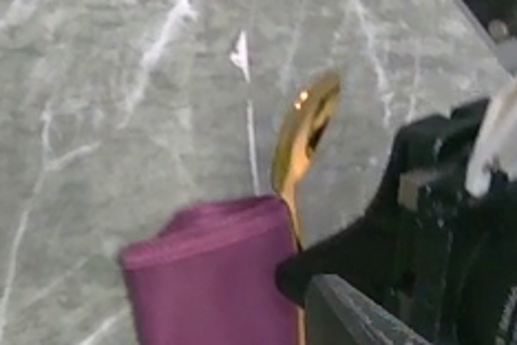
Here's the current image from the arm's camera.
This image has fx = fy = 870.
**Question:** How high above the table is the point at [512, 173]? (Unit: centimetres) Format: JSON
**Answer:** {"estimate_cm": 17.5}

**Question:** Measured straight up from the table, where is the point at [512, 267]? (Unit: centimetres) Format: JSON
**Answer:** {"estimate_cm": 17.4}

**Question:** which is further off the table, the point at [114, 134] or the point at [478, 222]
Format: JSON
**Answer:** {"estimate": "point at [478, 222]"}

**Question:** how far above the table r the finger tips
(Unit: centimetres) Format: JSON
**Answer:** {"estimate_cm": 21.6}

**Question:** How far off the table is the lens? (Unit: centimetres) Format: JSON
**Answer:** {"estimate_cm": 35.1}

